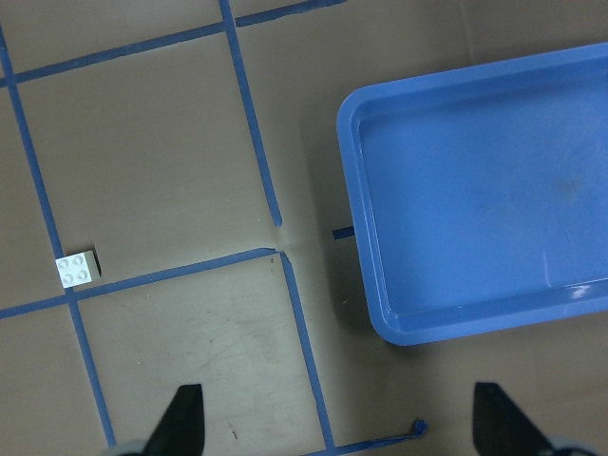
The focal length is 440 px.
What's the length of the vector from the spot at (x=48, y=256) to the spot at (x=184, y=124) (cm)? Roughly is fine. Leave out the unit.
21
What's the spatial distance between the spot at (x=277, y=157) and the spot at (x=570, y=349) (cm)? Roughly is fine. Leave out the unit.
39
If I'm looking through this camera, how far away is the spot at (x=277, y=157) (cm)? Roughly is fine. Leave out the unit.
47
What distance separates the spot at (x=200, y=167) from the spot at (x=500, y=283) (cm)? Roughly is fine. Leave out the unit.
35
depth of the spot at (x=200, y=167)
I need it in cm. Roughly is fine. Leave out the unit.
47
